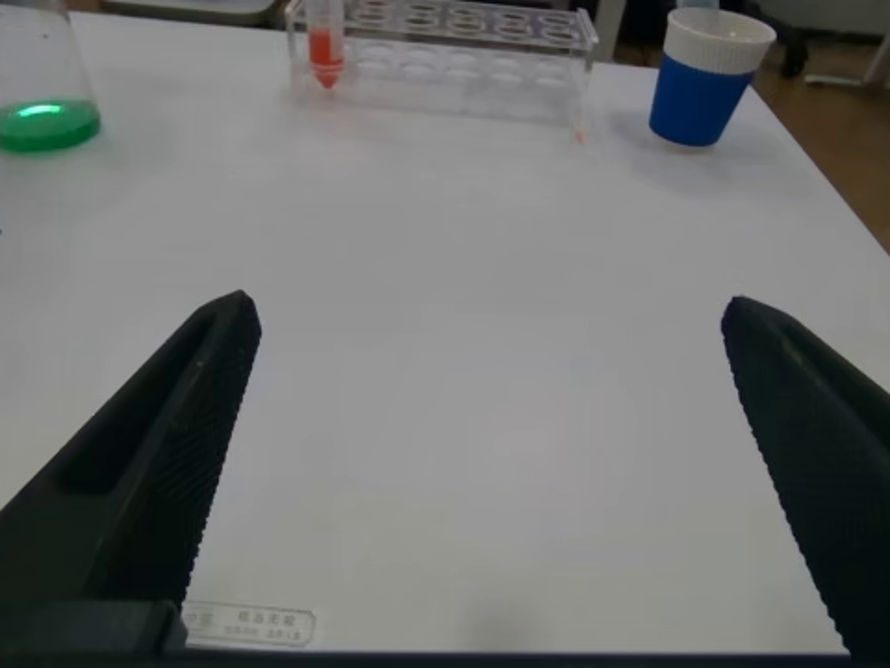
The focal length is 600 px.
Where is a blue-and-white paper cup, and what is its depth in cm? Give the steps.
Pixel: (716, 39)
Edge pixels: (660, 69), (746, 85)
Apparent span = √((746 - 660)² + (85 - 69)²) = 87 px
Real span ≈ 6.4 cm
Depth = focal length · real span / apparent span = 600 · 6.4 / 87 = 44.1 cm
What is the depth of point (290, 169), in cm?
43.0
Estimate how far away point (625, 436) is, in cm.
28.4
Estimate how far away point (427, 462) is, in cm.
26.5
